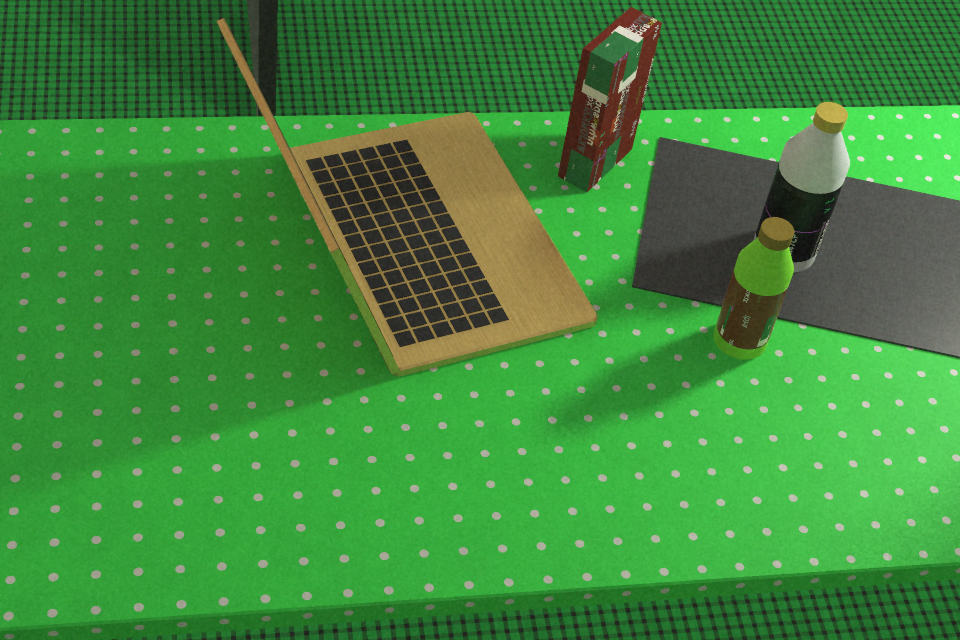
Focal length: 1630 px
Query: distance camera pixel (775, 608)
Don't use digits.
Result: Two hundred thirty-seven centimetres
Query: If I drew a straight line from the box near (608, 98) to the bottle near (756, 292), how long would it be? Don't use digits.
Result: Twenty-five centimetres
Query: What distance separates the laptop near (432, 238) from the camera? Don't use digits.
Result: One hundred sixty-one centimetres
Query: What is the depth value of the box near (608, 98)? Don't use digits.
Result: One hundred sixty centimetres
